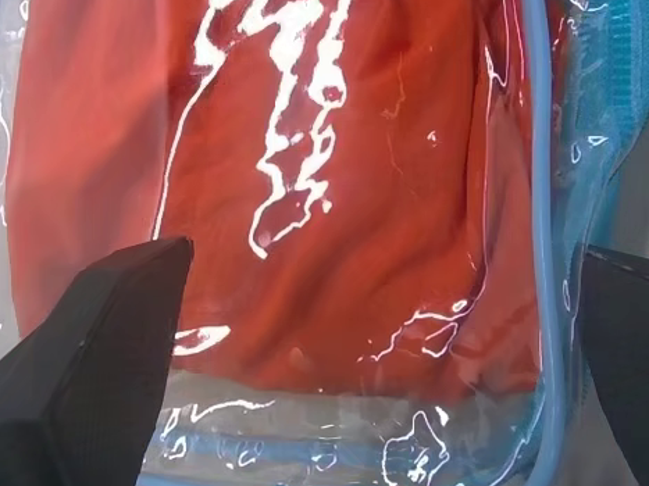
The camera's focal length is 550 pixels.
Along the camera's viewing axis, point column 349, row 278 is 5 inches out.
Along the camera's viewing axis, point column 229, row 346 is 6 inches out.
Along the camera's viewing axis, point column 206, row 364 is 6 inches out.
Along the camera's viewing axis, point column 423, row 485 is 5 inches out.
Along the camera's viewing axis, point column 606, row 363 is 3 inches out.
Along the camera's viewing axis, point column 628, row 313 is 3 inches out.
